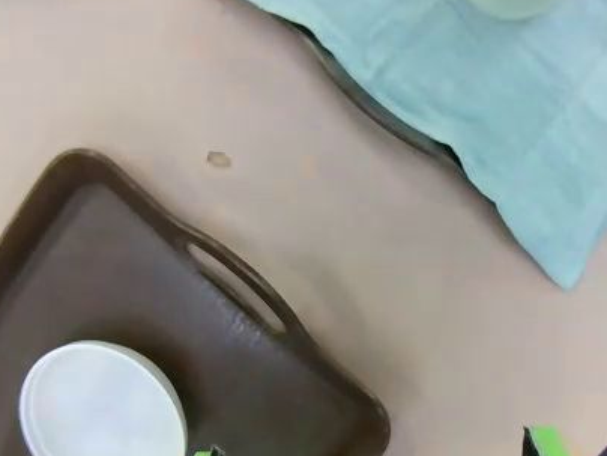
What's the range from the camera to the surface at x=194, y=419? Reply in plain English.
Approximately 36.0 cm.

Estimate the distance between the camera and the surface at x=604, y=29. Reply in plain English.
It's 32.0 cm away.

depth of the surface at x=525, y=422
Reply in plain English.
35.5 cm or so.

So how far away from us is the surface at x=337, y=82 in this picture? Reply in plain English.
It's 31.4 cm away.

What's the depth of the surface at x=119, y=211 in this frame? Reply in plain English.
Maybe 35.1 cm.

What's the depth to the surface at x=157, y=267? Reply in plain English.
Approximately 35.3 cm.

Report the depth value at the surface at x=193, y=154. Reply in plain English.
About 34.9 cm.

